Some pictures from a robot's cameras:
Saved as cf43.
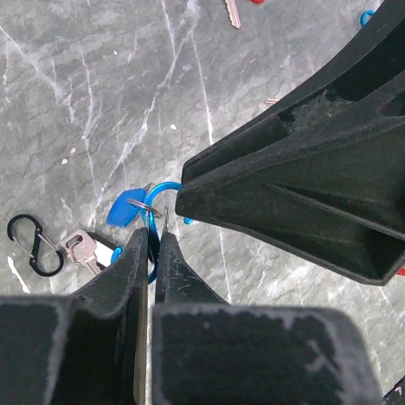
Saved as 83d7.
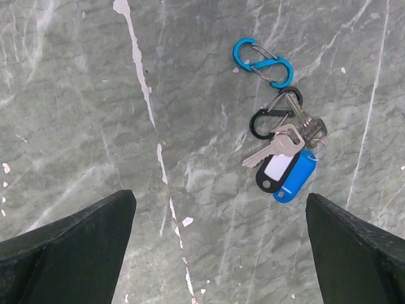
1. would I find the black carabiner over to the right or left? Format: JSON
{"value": "right"}
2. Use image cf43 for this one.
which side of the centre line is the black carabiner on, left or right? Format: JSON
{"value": "left"}
